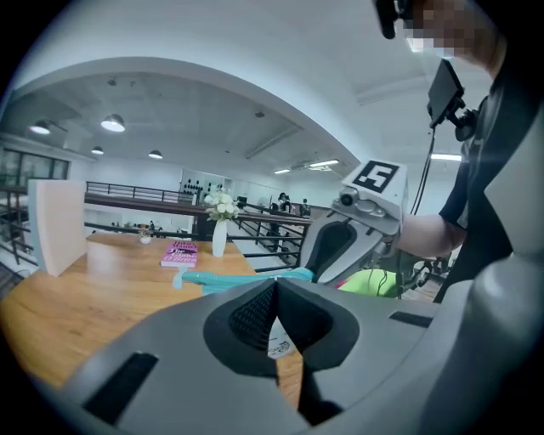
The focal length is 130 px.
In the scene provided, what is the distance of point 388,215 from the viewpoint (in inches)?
5.17

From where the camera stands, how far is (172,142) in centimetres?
374.9

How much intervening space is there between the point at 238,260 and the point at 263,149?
4.690 m

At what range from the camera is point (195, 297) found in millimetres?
352

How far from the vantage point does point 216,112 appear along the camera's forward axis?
270.7 cm

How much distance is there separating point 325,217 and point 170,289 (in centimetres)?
53.3

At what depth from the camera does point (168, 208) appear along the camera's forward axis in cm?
75.5

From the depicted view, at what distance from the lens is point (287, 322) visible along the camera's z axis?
83mm

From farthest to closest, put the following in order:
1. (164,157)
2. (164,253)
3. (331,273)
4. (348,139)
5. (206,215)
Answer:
1. (164,157)
2. (348,139)
3. (206,215)
4. (164,253)
5. (331,273)

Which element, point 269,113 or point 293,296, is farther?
point 269,113

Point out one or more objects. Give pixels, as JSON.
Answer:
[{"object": "small white pull tag", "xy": [280, 343]}, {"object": "pouch", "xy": [242, 279]}]

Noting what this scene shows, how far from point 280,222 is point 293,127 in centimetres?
299.5

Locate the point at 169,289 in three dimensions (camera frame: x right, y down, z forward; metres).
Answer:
(-0.363, 0.256, 0.341)

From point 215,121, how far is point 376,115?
4318 mm

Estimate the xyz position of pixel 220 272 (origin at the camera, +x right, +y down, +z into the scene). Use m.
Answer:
(-0.243, 0.259, 0.542)

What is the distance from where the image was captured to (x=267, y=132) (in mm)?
3547

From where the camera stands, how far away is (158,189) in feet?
13.427

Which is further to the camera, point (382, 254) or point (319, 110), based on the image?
point (319, 110)
